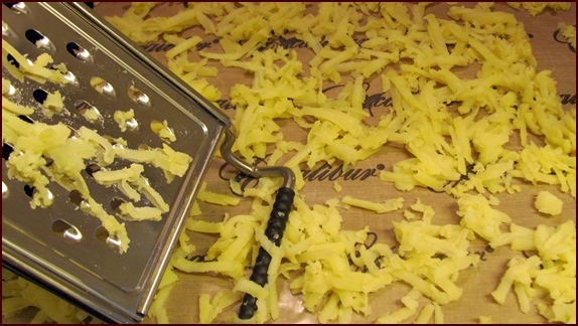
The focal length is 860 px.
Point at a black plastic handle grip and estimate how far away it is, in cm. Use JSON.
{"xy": [263, 254], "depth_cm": 49.6}
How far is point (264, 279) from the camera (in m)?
0.49
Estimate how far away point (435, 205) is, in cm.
52.5
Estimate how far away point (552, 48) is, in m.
0.60
